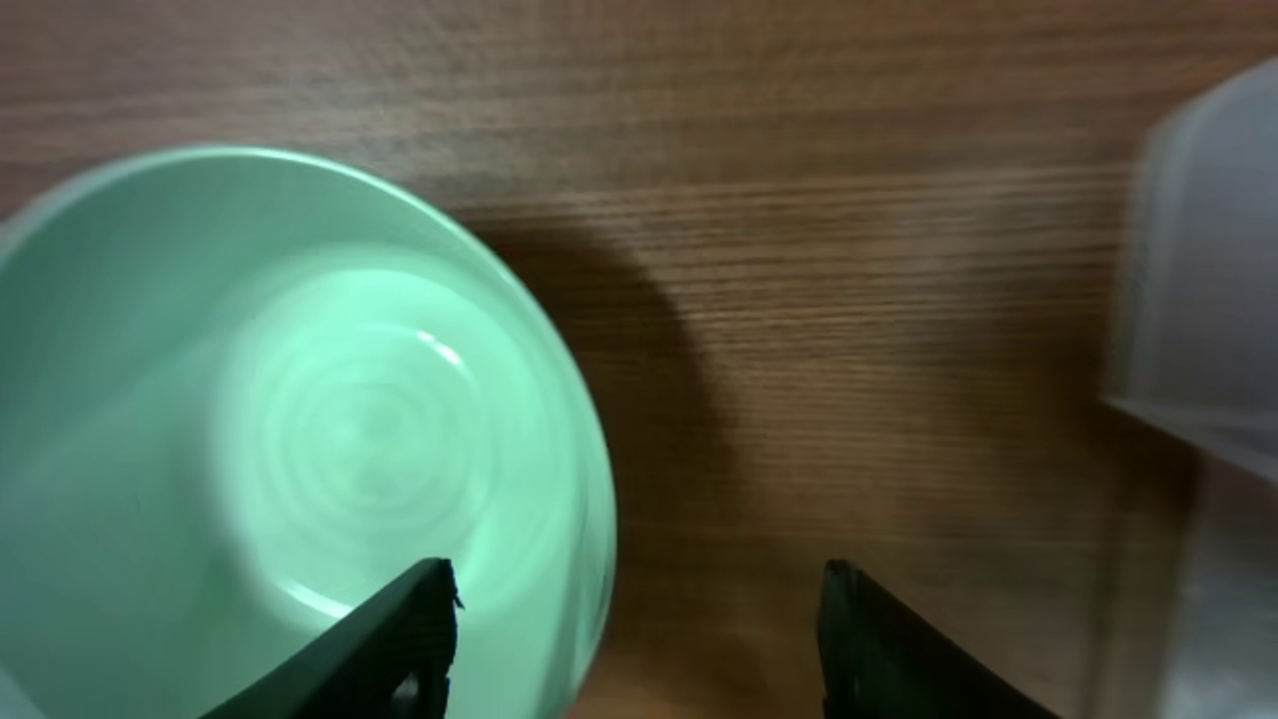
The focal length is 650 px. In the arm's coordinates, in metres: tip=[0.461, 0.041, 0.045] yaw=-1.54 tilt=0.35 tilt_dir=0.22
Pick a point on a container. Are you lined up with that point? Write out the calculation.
Container: at (1197, 260)
Spot straight below the gripper: (653, 483)
Gap right in the image ≈ 0.113 m
Gap up in the image ≈ 0.051 m
Image right, in the arm's axes = (cos(yaw), sin(yaw)) = (cos(-1.54), sin(-1.54)) = (0.031, -1.000)
Image up, in the arm's axes = (-sin(yaw), cos(yaw)) = (1.000, 0.031)
Move = gap right × image right + gap up × image up = 0.113 × (0.031, -1.000) + 0.051 × (1.000, 0.031) = (0.055, -0.111) m
Goal = tip + move = (0.461, 0.041) + (0.055, -0.111) = (0.516, -0.070) m
Distance to move = √(0.055² + (-0.111)²) = 0.124 m
Lined up (within 0.02 m)? 0.124 ≥ 0.02, so no
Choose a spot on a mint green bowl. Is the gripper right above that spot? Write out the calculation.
Mint green bowl: at (300, 420)
Spot straight below the gripper: (653, 483)
Gap right in the image ≈ -0.082 m
Gap up in the image ≈ 0.014 m
Image right, in the arm's axes = (cos(yaw), sin(yaw)) = (cos(-1.54), sin(-1.54)) = (0.031, -1.000)
Image up, in the arm's axes = (-sin(yaw), cos(yaw)) = (1.000, 0.031)
Move = gap right × image right + gap up × image up = -0.082 × (0.031, -1.000) + 0.014 × (1.000, 0.031) = (0.011, 0.082) m
Goal = tip + move = (0.461, 0.041) + (0.011, 0.082) = (0.472, 0.123) m
Distance to move = √(0.011² + 0.082²) = 0.083 m
Lined up (within 0.02 m)? 0.083 ≥ 0.02, so no
